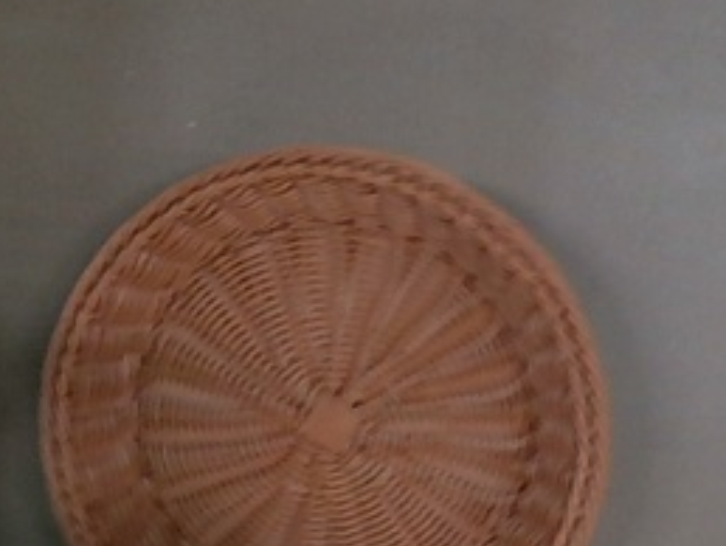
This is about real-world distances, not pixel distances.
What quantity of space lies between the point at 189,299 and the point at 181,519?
0.12m

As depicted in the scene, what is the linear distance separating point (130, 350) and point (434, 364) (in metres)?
0.16

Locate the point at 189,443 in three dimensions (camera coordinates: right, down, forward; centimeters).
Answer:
(-9.4, 9.4, 60.0)

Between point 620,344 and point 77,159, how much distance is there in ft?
1.02

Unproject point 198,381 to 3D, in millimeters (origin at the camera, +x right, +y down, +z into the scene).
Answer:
(-88, 60, 597)

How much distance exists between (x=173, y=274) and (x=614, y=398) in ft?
0.81

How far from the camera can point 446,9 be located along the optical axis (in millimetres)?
589

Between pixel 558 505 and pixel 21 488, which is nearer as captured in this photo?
pixel 558 505

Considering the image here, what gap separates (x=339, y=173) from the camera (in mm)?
549

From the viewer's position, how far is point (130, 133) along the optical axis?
0.61 m

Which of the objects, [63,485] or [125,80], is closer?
[63,485]

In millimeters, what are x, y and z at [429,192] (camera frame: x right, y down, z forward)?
(33, -38, 543)

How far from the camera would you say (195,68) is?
1.985ft

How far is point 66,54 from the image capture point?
0.61 m

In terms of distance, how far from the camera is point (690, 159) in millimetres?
578

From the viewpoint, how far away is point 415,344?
58.0 cm

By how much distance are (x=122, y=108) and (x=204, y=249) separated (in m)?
0.09

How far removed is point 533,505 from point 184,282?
0.719ft

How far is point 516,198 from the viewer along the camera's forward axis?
589 millimetres

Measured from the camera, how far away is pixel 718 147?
0.58 m
